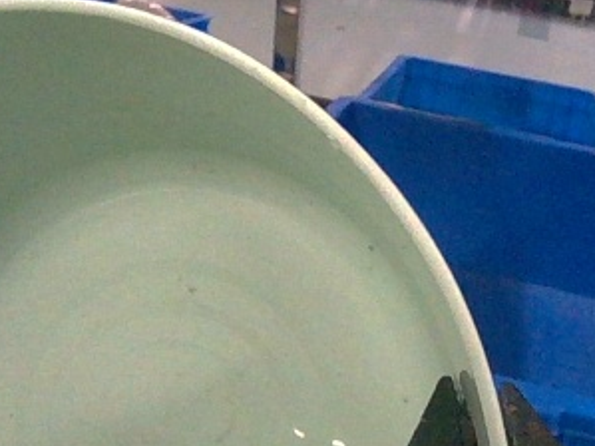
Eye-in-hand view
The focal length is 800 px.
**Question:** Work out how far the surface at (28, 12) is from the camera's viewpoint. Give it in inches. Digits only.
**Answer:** 3.9

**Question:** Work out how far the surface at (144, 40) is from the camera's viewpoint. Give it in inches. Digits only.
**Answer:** 3.8

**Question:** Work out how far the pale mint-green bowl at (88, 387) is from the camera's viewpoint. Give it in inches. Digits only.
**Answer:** 5.4

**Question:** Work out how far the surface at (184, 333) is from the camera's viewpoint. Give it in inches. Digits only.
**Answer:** 5.2

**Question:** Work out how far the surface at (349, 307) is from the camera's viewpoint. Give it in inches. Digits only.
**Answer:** 4.6

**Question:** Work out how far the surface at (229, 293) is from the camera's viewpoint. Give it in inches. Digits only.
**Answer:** 5.1

